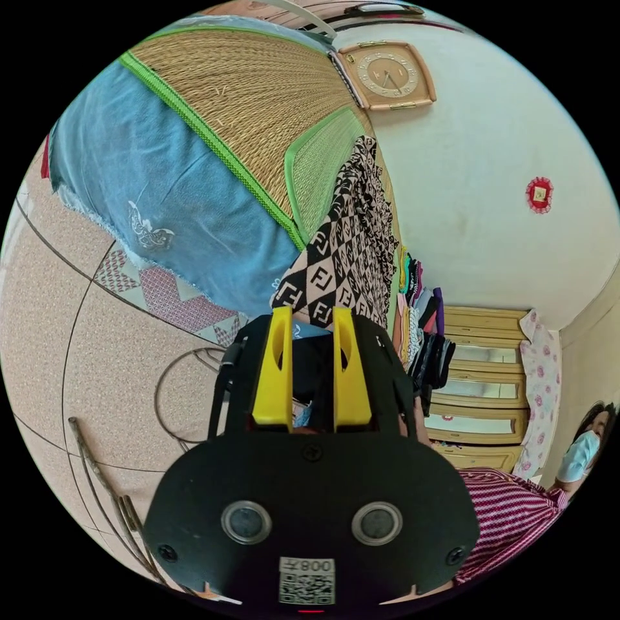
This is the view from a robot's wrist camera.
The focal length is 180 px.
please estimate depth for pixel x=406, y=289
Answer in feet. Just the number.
4.3
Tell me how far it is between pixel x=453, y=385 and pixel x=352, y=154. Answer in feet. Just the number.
7.6
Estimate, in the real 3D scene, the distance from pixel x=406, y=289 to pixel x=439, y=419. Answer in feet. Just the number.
5.1
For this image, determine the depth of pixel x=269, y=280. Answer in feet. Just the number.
0.8
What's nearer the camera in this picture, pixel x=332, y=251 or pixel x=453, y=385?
pixel x=332, y=251
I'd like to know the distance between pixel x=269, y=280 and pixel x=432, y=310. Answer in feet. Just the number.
6.1
